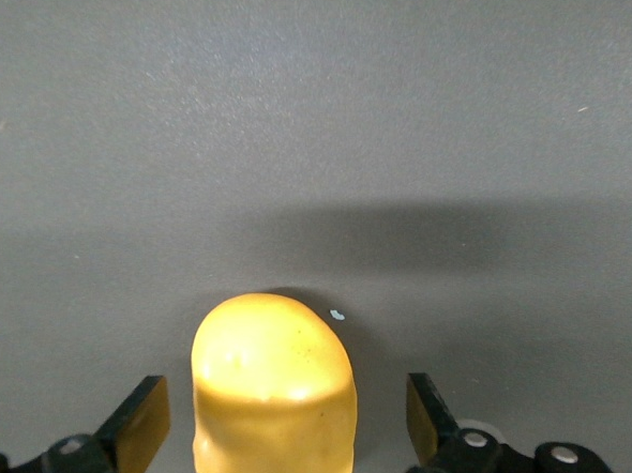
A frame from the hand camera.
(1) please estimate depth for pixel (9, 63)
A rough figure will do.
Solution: About 0.17 metres
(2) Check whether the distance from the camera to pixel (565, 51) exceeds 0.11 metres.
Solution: Yes
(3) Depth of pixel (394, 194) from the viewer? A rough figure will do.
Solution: About 0.17 metres
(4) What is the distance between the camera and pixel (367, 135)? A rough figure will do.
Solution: About 0.17 metres
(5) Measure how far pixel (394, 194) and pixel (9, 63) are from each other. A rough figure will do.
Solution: About 0.17 metres
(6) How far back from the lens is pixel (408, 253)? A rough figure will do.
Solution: About 0.18 metres
